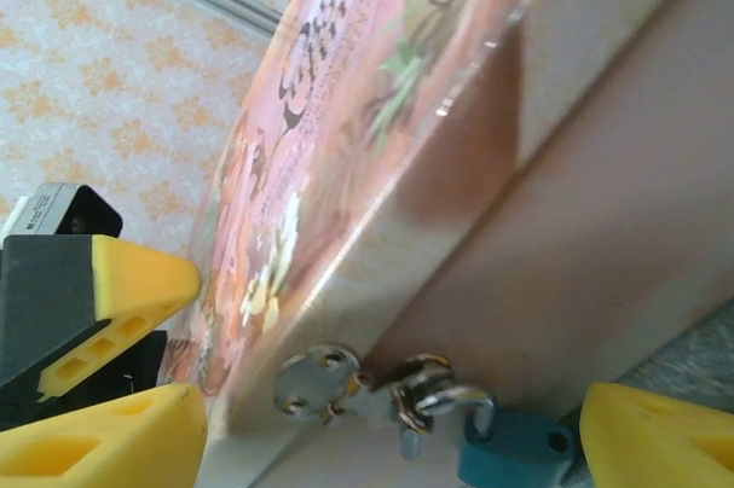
- What left-right shift would put the TCP in line with the small teal padlock at x=514, y=451? Spell it out.
- Three centimetres to the right
- What's the camera's distance to the small teal padlock at x=514, y=451? Spell it out.
- Ten centimetres
- Horizontal alignment with the metal hasp at x=321, y=381 requires moving which way, left or right?
- Left
